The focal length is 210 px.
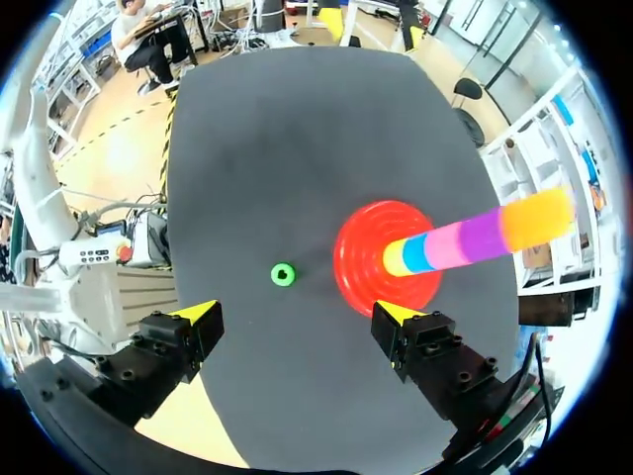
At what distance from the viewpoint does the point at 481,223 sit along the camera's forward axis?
109 millimetres

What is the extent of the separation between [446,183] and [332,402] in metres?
0.416

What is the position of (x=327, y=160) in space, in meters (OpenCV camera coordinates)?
(0.036, -0.109, 0.312)

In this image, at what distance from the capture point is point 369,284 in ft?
0.819

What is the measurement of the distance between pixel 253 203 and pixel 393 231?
0.198 m

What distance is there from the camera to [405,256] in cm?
21.2

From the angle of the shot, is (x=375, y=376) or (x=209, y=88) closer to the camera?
(x=375, y=376)

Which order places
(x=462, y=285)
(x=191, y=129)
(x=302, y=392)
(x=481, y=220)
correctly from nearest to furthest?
1. (x=481, y=220)
2. (x=302, y=392)
3. (x=462, y=285)
4. (x=191, y=129)

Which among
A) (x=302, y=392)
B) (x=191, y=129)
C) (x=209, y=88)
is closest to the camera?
(x=302, y=392)

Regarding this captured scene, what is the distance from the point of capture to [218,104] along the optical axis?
1.091 feet

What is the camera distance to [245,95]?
339 millimetres

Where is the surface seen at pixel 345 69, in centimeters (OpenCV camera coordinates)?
(9.6, -37.9, 37.6)

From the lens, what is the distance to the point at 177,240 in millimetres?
272

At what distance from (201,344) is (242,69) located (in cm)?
52.0

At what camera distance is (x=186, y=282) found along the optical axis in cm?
25.9

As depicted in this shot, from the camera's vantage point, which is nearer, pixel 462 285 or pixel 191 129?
pixel 462 285

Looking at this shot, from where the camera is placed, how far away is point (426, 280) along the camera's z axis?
253 millimetres

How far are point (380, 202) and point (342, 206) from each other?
0.055 metres

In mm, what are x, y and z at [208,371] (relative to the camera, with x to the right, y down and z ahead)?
(-141, 205, 231)

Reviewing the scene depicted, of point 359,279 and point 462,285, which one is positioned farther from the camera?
point 462,285

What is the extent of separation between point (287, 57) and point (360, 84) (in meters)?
0.193

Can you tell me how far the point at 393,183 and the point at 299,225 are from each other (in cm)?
16.6

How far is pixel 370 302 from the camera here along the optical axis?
0.244 m
